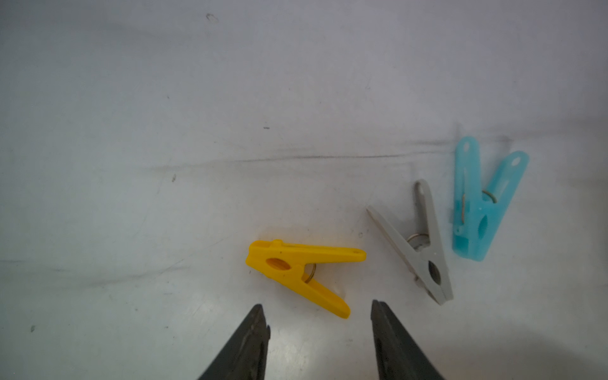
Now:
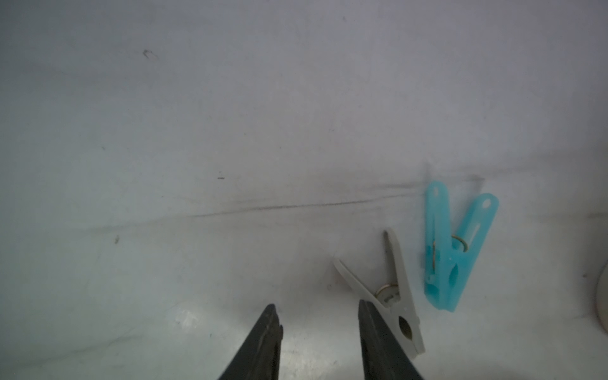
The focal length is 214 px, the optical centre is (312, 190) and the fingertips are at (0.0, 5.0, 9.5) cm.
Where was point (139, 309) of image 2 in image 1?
[188, 242]
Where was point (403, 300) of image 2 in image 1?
[433, 245]
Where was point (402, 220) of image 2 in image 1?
[433, 176]
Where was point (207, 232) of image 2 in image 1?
[251, 176]
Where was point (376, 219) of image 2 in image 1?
[407, 173]
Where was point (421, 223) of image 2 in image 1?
[451, 179]
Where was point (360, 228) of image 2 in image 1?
[392, 181]
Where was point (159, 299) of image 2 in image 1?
[206, 234]
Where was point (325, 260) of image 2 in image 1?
[357, 209]
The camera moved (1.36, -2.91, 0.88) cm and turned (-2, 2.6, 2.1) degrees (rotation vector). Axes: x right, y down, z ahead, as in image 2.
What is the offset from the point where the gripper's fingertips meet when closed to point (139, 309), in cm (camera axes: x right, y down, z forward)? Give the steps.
Same point in image 1: (188, 242)
Lens distortion: small
Corrected for the turn = (188, 242) rotated by (2, -2.6, -2.1) degrees = (178, 240)
Disparity in y = 240 - 309 = -69 px
Pixels from centre = 240 - 190 = 50 px
Depth = (focal length * move down - pixels from centre * move ahead) / disparity = (214 * (-2.91) - 50 * 0.88) / (-69) = (-622.74 - 44) / (-69) = -666.74 / (-69) = 9.7 cm
Right of the camera ≈ -7.9 cm
Down from the camera ≈ 5.1 cm
Offset = (right, down, depth) - fingertips = (-7.9, 5.1, 9.7) - (0.0, 5.0, 9.5) = (-7.9, 0.1, 0.2) cm
Is that point where the fingertips would close? no
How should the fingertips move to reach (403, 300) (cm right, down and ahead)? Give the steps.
Same point in image 1: (433, 245)
Lens distortion: small
Corrected for the turn = (433, 245) rotated by (2, -2.6, -2.1) degrees = (421, 232)
Disparity in y = 232 - 300 = -68 px
Pixels from centre = 232 - 190 = 42 px
Depth = (focal length * move down - pixels from centre * move ahead) / disparity = (214 * (-2.91) - 42 * 0.88) / (-68) = (-622.74 - 36.96) / (-68) = -659.7 / (-68) = 9.7 cm
Right of the camera ≈ 4.1 cm
Down from the camera ≈ 4.7 cm
Offset = (right, down, depth) - fingertips = (4.1, 4.7, 9.7) - (0.0, 5.0, 9.5) = (4.1, -0.3, 0.2) cm
Is that point where the fingertips would close? maybe
